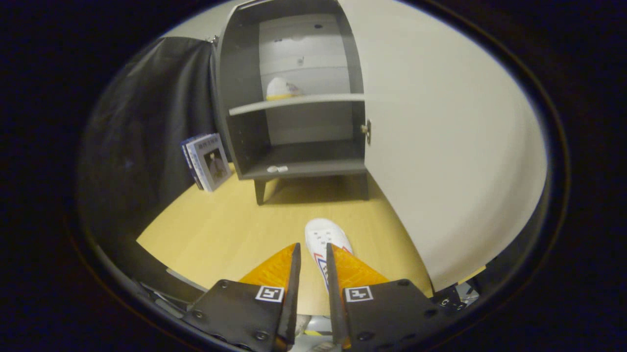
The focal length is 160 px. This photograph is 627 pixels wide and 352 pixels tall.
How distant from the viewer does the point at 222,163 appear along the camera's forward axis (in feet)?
2.02

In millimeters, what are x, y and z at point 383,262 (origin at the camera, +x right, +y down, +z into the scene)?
(139, 196, 283)

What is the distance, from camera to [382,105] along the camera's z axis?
22.4 centimetres

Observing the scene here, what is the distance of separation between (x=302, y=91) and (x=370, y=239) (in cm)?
56.8

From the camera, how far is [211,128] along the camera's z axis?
2.578 feet

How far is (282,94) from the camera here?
0.31 meters

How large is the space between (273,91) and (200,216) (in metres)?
0.50

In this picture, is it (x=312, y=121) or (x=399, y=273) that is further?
(x=312, y=121)

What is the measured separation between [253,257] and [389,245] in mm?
321

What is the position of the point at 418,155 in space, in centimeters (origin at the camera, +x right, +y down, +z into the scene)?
(12.1, -3.7, 16.6)

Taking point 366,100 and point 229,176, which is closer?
point 366,100

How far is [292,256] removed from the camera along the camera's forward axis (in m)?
0.11

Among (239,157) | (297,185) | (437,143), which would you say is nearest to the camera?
(437,143)

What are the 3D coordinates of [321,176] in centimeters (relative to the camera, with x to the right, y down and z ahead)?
(1.3, -2.4, 59.0)

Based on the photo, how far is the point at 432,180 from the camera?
0.14 meters

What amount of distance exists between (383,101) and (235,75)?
37.6 cm

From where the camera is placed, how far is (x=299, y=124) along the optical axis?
0.58 metres

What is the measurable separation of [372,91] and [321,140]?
0.39 meters

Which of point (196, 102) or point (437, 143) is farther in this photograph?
point (196, 102)

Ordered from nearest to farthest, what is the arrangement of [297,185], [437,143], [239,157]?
1. [437,143]
2. [239,157]
3. [297,185]

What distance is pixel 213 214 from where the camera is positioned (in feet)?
1.46

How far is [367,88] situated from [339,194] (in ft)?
1.17

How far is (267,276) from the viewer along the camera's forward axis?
83 millimetres
